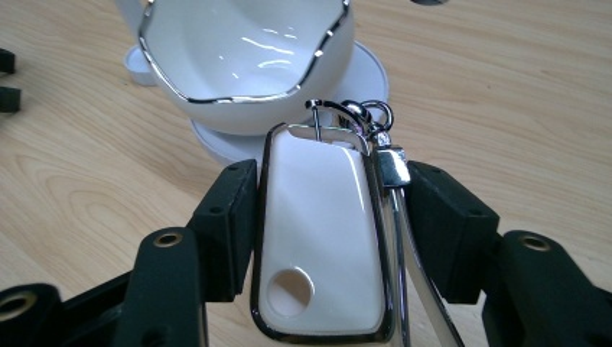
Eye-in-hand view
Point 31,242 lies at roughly 21.7 centimetres from the camera.
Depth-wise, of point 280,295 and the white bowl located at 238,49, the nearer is point 280,295.
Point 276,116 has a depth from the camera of 18.6 centimetres.
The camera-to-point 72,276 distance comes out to 20.0 centimetres.
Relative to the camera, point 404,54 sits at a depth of 29.7 centimetres.
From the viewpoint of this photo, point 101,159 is 25.4 centimetres away.
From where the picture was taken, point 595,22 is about 30.1 centimetres away.
